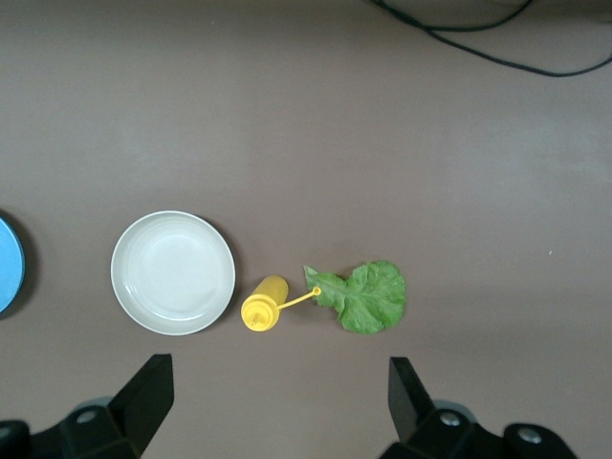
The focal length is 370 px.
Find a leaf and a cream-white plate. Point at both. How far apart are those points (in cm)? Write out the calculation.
Leaf: at (368, 300), depth: about 58.0 cm
Cream-white plate: at (173, 272), depth: about 59.8 cm
Difference across the image: about 31.5 cm
Depth difference = 59.8 - 58.0 = 1.8 cm
Distance = sqrt(difference across the image^2 + depth difference^2) = sqrt(31.5^2 + 1.8^2) = 31.6 cm
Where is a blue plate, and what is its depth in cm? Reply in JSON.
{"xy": [11, 252], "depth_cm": 58.9}
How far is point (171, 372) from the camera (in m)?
0.151
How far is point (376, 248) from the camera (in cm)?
59.1
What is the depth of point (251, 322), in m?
0.430
